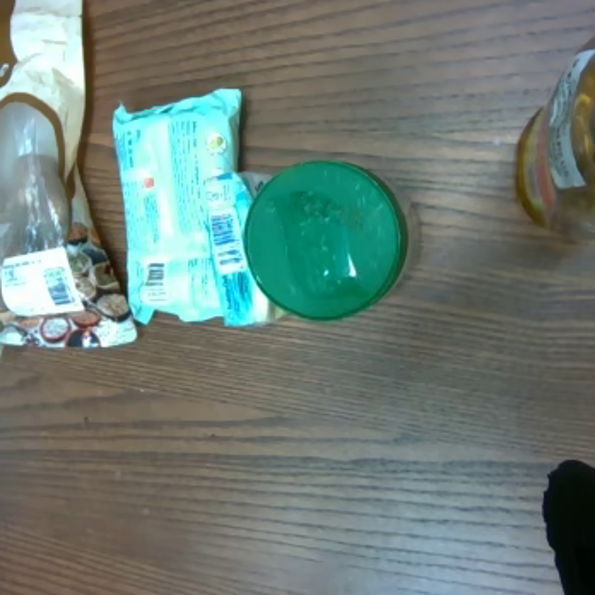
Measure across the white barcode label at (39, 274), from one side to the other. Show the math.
True size ≈ 4.0 cm
Edge pixels: (35, 251), (48, 315)
Size in pixels = √((48 - 35)² + (315 - 251)²) = 65 px
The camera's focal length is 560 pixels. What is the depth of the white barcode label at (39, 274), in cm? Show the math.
Distance = focal length · true size / size in pixels = 560 · 4.0 / 65 = 34.5 cm
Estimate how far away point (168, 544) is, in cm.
36.4
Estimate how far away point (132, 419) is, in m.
0.36
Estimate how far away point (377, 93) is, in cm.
29.1
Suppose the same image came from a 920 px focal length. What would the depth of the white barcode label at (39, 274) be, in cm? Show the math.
Distance = focal length · true size / size in pixels = 920 · 4.0 / 65 = 56.6 cm
